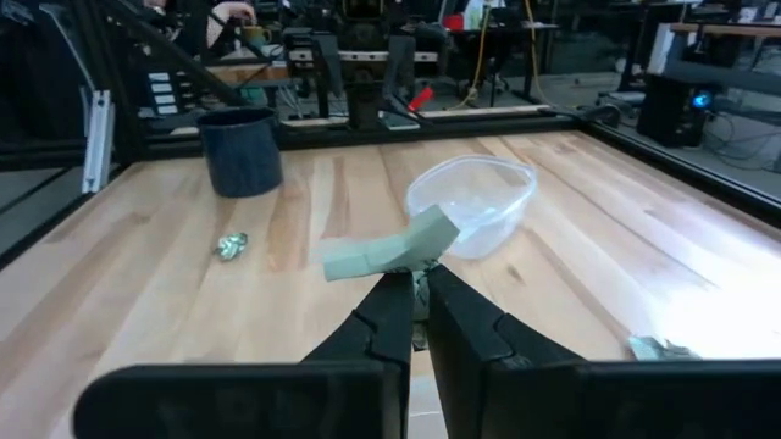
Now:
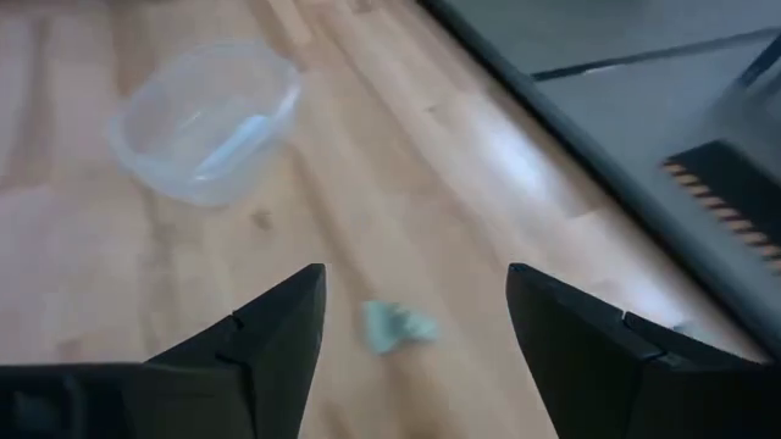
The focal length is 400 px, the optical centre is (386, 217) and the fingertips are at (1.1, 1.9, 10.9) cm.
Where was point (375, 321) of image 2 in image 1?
[644, 352]
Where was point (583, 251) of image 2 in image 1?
out of view
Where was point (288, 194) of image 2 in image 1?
[530, 260]
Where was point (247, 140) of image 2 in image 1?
[493, 214]
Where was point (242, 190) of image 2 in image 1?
[492, 253]
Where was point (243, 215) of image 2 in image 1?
[496, 269]
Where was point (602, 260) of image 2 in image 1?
out of view
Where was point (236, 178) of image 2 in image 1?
[486, 245]
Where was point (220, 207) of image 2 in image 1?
[477, 261]
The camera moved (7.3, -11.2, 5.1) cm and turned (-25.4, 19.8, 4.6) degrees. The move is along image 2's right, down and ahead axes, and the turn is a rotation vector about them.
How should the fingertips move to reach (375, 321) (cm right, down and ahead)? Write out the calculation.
In image 1: (644, 352)
Lens distortion: small
Without the rotation = (644, 352) rotated by (25.4, -19.8, -4.6) degrees = (474, 150)
Parallax in y = 150 - 321 = -171 px
Pixels from centre = 150 - 217 = -67 px
Depth = (focal length · move down - pixels from centre · move ahead) / parallax = (400 · (-11.2) - (-67) · 5.1) / (-171) = (-4480 - (-341.7)) / (-171) = -4138.3 / (-171) = 24.2 cm
Right of the camera = (x - centre x) · depth / focal length = (375 - 386) · 24.2 / 400 = -0.7 cm
Down from the camera = (y - centre y) · depth / focal length = (321 - 217) · 24.2 / 400 = 6.3 cm
Offset = (right, down, depth) - fingertips = (-0.7, 6.3, 24.2) - (1.1, 1.9, 10.9) = (-1.8, 4.4, 13.3) cm
Would closing now pinch that exact spot? no
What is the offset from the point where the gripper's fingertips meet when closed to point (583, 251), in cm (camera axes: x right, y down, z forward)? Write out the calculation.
In image 1: out of view, so can't triangulate
Depth by eye ≈ 30.6 cm
Right of the camera ≈ 15.2 cm
Down from the camera ≈ 2.7 cm
Offset = (right, down, depth) - fingertips = (15.2, 2.7, 30.6) - (1.1, 1.9, 10.9) = (14.1, 0.8, 19.7) cm
Would closing now pinch that exact spot? no
